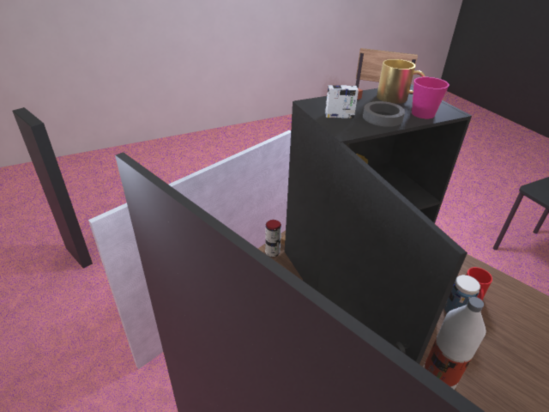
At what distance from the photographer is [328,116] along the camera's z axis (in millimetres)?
1017

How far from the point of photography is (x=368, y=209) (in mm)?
849

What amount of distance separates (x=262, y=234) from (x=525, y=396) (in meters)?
1.290

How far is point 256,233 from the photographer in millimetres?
2014

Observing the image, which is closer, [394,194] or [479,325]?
[394,194]

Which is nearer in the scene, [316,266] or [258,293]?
[258,293]

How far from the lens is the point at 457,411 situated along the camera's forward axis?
452mm

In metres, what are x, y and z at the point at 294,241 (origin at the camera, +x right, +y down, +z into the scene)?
(0.067, 0.118, 1.323)

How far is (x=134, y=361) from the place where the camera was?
1.838m

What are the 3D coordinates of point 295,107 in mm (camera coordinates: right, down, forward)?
(57, -268, 1091)

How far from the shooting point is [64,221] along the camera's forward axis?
2.093 metres

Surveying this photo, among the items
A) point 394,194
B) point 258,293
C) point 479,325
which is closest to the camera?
point 258,293

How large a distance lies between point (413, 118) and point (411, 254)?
0.435 meters

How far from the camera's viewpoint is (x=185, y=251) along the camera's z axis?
827 mm

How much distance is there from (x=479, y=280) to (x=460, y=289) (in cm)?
18.1

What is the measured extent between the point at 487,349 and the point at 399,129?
0.687 metres

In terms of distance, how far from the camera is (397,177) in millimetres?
1320
